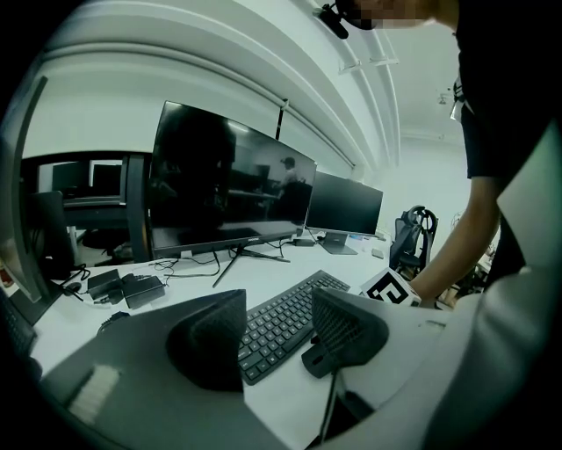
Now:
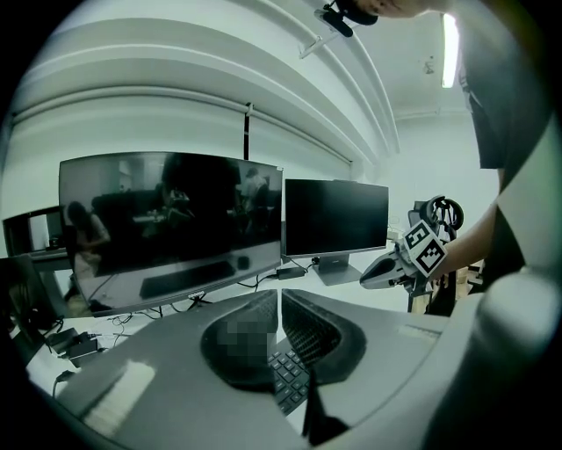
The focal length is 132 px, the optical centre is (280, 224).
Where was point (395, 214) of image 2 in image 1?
[384, 219]
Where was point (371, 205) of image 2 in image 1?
[369, 203]
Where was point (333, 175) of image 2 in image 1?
[338, 173]
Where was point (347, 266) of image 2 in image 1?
[343, 245]
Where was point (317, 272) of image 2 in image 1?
[322, 245]
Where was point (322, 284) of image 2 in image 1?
[327, 253]
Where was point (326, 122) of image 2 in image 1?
[342, 129]
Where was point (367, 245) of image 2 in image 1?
[360, 231]
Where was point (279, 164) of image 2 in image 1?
hidden
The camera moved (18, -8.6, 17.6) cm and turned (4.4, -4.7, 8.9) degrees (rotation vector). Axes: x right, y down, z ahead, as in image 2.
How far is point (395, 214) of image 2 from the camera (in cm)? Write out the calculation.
Match in image 1: (384, 219)
Lens distortion: too large to triangulate
Estimated depth ≈ 211.8 cm
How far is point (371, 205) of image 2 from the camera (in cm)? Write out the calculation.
Match in image 1: (369, 203)
Lens distortion: too large to triangulate
Estimated depth ≈ 55.6 cm
